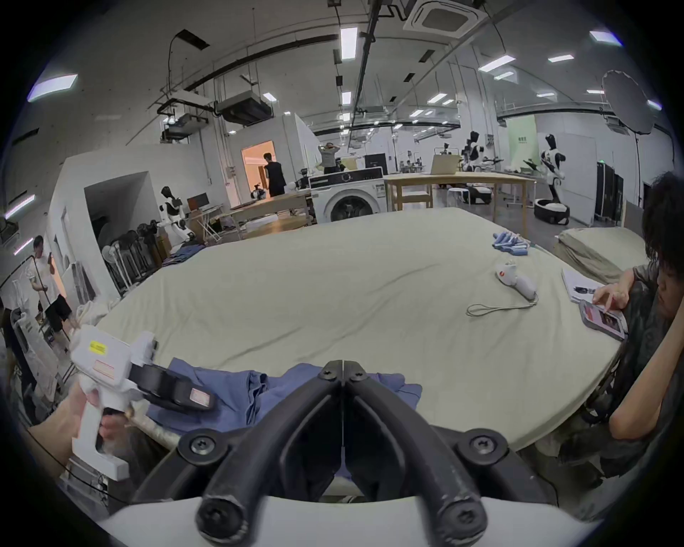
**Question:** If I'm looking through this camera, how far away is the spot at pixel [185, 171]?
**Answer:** 409.8cm from the camera.

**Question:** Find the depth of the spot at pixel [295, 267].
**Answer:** Depth: 64.4cm.

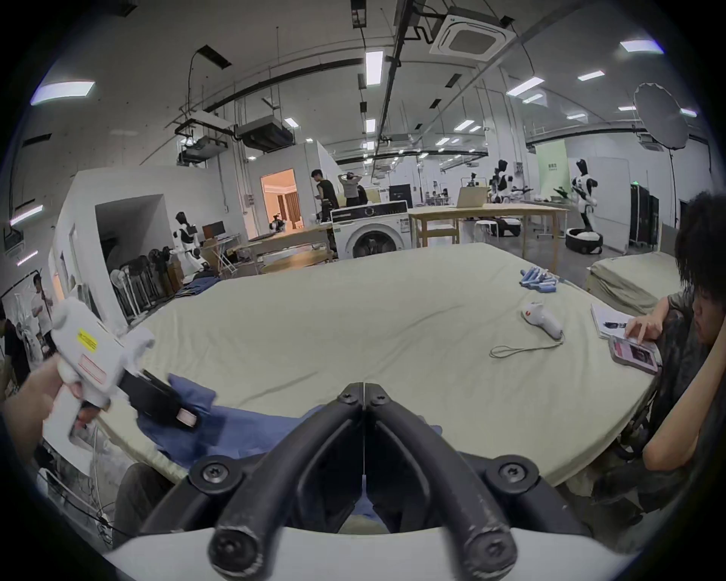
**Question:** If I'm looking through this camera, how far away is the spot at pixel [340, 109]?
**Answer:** 665.0cm from the camera.

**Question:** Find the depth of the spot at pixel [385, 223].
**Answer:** Depth: 155.5cm.

